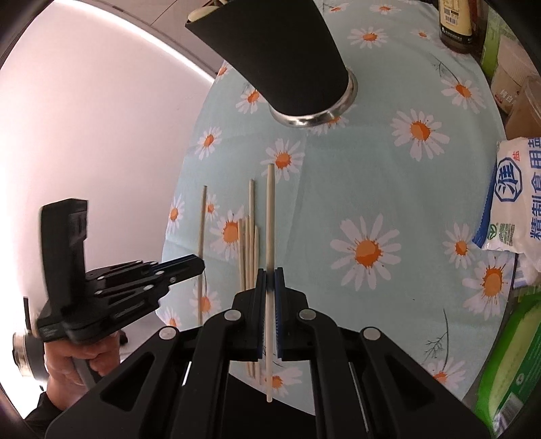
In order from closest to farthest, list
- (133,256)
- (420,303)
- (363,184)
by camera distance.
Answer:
(420,303)
(363,184)
(133,256)

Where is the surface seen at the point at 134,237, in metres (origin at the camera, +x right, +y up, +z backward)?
(-0.924, -0.089, -1.214)

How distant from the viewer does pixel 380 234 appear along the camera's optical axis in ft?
0.531

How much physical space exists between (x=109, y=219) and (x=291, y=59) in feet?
4.543

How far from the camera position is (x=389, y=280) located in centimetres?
15.1

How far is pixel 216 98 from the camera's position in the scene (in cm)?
32.0

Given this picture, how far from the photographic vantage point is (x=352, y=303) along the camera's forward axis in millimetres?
165

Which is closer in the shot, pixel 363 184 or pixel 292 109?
pixel 363 184

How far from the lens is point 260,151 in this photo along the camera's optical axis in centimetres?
24.4

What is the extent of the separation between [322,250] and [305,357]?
131 mm

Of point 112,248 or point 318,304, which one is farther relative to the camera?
point 112,248

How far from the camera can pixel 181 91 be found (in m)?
1.246

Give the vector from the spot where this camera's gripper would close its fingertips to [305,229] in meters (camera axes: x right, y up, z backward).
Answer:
(0.035, 0.031, -0.071)

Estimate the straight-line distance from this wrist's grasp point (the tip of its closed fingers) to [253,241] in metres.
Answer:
0.102

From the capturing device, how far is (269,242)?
0.132 metres

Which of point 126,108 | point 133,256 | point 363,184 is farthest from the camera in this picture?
point 133,256

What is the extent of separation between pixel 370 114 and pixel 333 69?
0.062 metres

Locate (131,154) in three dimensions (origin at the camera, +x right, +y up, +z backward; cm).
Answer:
(-89.3, 45.5, -108.0)

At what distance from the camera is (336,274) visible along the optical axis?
178 mm

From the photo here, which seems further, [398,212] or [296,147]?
[296,147]

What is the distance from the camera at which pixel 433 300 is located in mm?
126

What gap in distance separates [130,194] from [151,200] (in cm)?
17.6

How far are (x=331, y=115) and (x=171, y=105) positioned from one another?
1.487 metres

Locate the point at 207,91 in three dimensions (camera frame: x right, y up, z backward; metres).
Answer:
(-0.510, 1.113, -1.431)

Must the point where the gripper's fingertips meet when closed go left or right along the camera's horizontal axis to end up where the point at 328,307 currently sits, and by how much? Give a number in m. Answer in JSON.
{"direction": "right", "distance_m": 0.054}

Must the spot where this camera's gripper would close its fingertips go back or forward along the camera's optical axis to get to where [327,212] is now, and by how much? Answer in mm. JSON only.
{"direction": "forward", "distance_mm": 62}

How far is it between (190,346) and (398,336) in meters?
0.169
